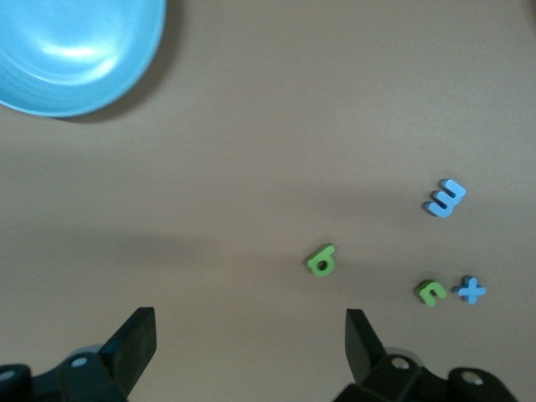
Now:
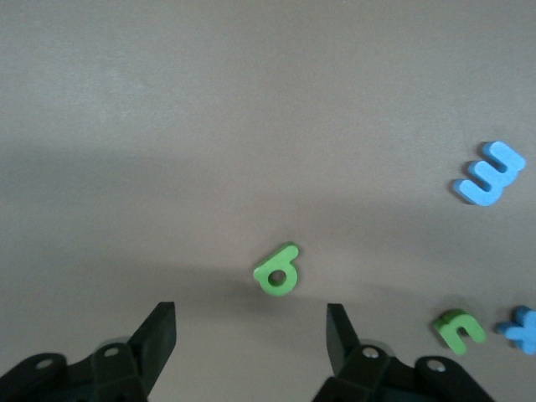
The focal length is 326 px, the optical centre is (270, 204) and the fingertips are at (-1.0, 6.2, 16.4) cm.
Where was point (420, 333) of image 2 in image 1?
[407, 295]
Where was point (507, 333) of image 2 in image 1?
[459, 292]
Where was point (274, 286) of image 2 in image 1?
[320, 270]
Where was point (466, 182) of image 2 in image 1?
[433, 204]
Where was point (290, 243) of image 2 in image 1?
[329, 244]
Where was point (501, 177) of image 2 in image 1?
[452, 200]
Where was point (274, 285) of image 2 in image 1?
[320, 270]
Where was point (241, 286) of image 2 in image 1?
[298, 271]
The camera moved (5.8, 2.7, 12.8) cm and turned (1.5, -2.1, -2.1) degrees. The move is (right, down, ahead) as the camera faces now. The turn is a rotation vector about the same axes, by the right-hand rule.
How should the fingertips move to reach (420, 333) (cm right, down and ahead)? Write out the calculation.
In image 1: (407, 295)
Lens distortion: small
With the camera's turn undone = (407, 295) rotated by (-1.5, 2.1, 2.1) degrees = (419, 311)
Parallax in y = 311 - 333 = -22 px
Pixels from centre = 311 - 204 = 107 px
Depth = (focal length * move down - pixels from centre * move ahead) / parallax = (326 * 2.7 - 107 * 12.8) / (-22) = (880.2 - 1369.6) / (-22) = -489.4 / (-22) = 22.2 cm
Right of the camera = (x - centre x) * depth / focal length = (420 - 270) * 22.2 / 326 = 10.2 cm
Down from the camera = (y - centre y) * depth / focal length = (333 - 204) * 22.2 / 326 = 8.8 cm
Offset = (right, down, depth) - fingertips = (10.2, 8.8, 22.2) - (-1.0, 6.2, 16.4) = (11.2, 2.6, 5.8) cm
If I closed now, would that point be between the fingertips? no
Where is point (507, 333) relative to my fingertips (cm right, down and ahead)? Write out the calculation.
In image 1: (459, 292)
Lens distortion: small
With the camera's turn undone = (459, 292) rotated by (-1.5, 2.1, 2.1) degrees = (473, 311)
Parallax in x = 473 - 507 = -34 px
Pixels from centre = 473 - 270 = 203 px
Depth = (focal length * move right - pixels from centre * move ahead) / parallax = (326 * 5.8 - 203 * 12.8) / (-34) = (1890.8 - 2598.4) / (-34) = -707.6 / (-34) = 20.8 cm
Right of the camera: about 15.3 cm
Down from the camera: about 8.4 cm
Offset = (right, down, depth) - fingertips = (15.3, 8.4, 20.8) - (-1.0, 6.2, 16.4) = (16.3, 2.2, 4.4) cm
If I closed now, would that point be between the fingertips? no
